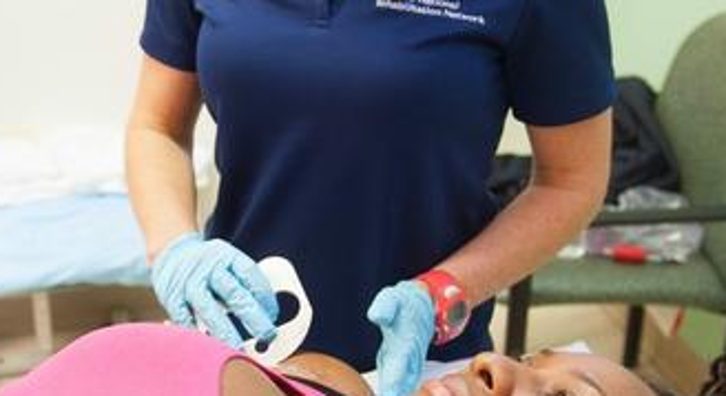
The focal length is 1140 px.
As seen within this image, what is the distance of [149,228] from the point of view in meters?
1.40

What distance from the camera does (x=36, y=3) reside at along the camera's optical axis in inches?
106

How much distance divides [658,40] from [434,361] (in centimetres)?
163

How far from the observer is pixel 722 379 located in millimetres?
1237

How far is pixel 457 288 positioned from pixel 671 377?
1.69 m

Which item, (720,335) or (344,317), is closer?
(344,317)

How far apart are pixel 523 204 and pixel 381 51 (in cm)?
29

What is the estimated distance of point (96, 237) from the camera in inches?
98.5

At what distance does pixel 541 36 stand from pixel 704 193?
1317 mm

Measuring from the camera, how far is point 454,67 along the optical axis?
4.12 feet

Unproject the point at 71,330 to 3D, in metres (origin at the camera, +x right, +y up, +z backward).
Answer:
(-0.78, -0.36, -2.99)

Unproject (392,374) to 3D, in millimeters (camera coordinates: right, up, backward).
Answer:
(31, -195, -1267)

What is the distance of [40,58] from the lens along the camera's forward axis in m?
2.75

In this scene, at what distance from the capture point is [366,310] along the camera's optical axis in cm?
142

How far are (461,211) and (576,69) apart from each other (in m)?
0.22

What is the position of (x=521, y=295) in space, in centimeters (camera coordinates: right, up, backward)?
(30, -19, -225)

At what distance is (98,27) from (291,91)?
1628 mm

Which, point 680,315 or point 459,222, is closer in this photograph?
point 459,222

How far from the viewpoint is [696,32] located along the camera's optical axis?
8.35 feet

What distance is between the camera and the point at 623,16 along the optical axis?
300cm

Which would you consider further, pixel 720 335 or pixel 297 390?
pixel 720 335
